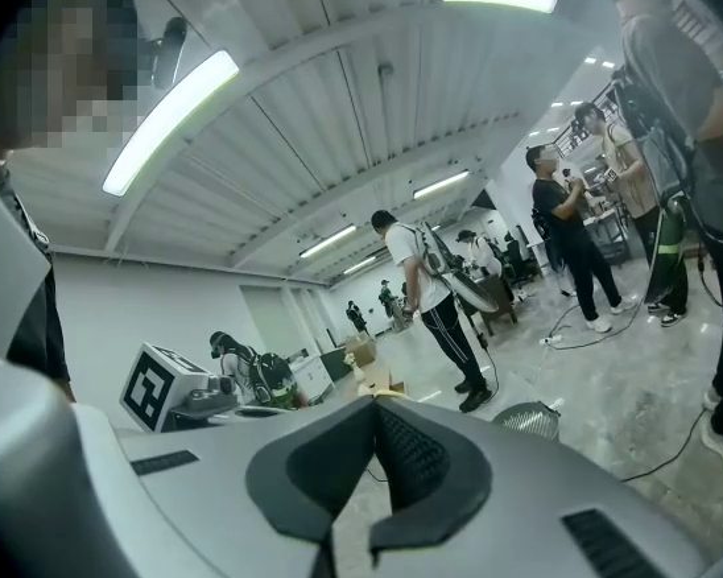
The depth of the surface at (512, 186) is 3.6 m.
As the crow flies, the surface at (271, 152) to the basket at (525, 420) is 2.9 m.
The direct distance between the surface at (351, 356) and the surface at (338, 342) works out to 3.1 m.
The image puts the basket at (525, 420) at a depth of 0.7 m.
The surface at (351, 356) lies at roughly 2.0 m from the camera.
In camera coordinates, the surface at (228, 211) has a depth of 2.2 m.
